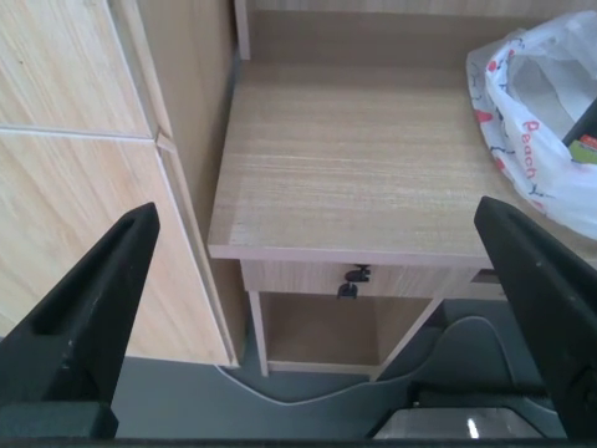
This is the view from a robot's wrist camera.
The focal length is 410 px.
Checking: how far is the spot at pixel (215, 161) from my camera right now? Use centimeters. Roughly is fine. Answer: Estimated at 56 centimeters.
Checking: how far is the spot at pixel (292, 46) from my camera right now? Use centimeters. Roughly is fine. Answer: Estimated at 64 centimeters.
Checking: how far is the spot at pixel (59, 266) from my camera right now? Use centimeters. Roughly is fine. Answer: Estimated at 60 centimeters.
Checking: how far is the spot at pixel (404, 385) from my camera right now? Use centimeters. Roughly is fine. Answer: Estimated at 104 centimeters.
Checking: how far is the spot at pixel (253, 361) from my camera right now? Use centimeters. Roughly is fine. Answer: Estimated at 105 centimeters.
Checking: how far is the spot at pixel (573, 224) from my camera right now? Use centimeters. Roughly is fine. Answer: Estimated at 45 centimeters.
